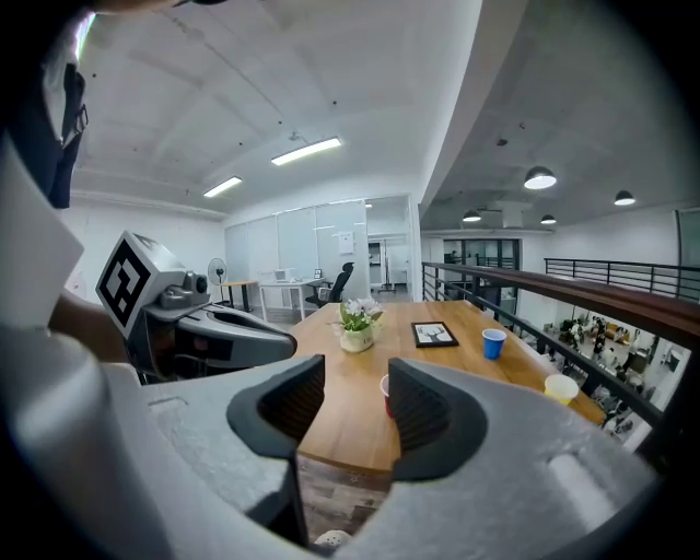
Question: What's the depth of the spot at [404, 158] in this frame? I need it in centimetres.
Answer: ~293.2 cm.

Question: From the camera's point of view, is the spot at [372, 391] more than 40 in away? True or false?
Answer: False.

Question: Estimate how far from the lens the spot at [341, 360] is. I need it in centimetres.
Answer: ~50.4 cm.

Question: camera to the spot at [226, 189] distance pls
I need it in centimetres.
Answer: ~389.3 cm.

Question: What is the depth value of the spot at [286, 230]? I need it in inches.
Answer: ~154.6 in.

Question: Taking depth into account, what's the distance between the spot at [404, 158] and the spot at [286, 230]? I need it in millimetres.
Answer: ~3199 mm.

